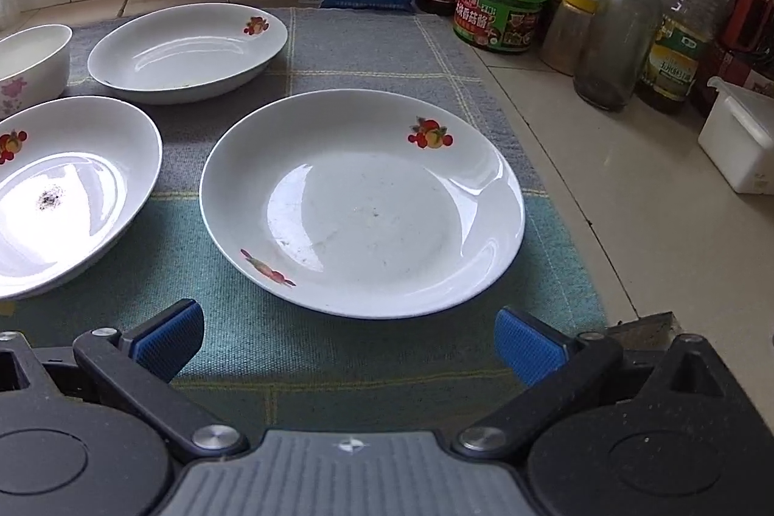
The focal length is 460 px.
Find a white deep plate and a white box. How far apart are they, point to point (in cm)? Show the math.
White deep plate: pixel (324, 197), depth ~ 28.2 cm
White box: pixel (739, 131), depth ~ 31.2 cm
Offset in the image plane ~ 39.2 cm
Depth offset = 31.2 - 28.2 = 3.0 cm
Straight-line distance = sqrt(offset in the image plane**2 + depth offset**2) = sqrt(39.2**2 + 3.0**2) = 39.3 cm
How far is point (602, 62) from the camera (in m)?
0.381
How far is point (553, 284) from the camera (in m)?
0.248
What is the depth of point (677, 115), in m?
0.424
